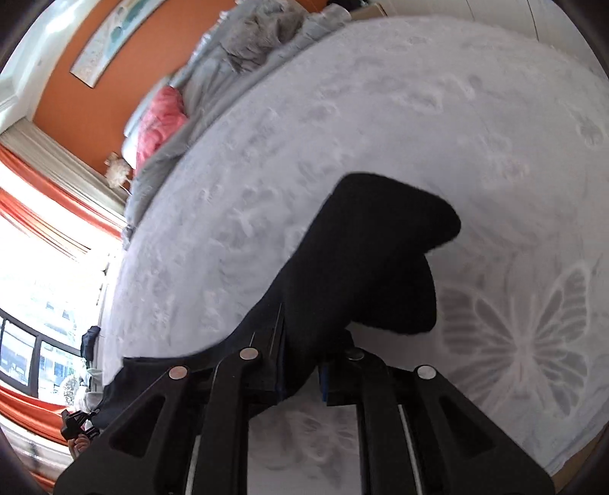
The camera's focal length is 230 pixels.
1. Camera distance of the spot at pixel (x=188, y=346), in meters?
Roughly 0.297 meters
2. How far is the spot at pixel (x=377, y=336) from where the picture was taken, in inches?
Roughly 6.5 inches
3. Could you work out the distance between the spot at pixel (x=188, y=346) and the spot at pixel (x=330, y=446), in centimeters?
Roughly 25.1 centimeters
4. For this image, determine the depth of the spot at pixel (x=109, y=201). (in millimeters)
Roughly 1738 millimeters
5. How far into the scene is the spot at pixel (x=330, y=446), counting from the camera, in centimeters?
Roughly 13.6 centimeters
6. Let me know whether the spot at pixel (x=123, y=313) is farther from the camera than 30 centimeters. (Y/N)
Y
